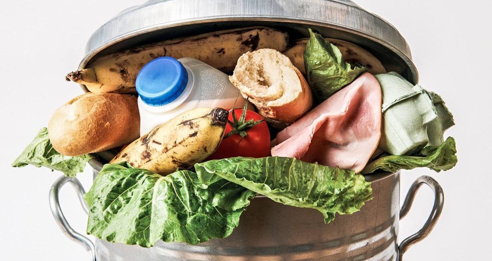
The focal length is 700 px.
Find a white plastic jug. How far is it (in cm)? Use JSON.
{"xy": [181, 89], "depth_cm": 55.8}
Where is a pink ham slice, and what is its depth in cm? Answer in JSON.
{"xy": [337, 128], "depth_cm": 54.6}
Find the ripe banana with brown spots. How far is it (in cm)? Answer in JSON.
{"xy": [187, 46], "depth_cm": 61.2}
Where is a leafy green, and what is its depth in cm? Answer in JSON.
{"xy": [292, 183], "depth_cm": 49.5}
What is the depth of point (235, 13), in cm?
51.4
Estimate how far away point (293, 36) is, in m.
0.64
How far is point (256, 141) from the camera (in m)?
0.54
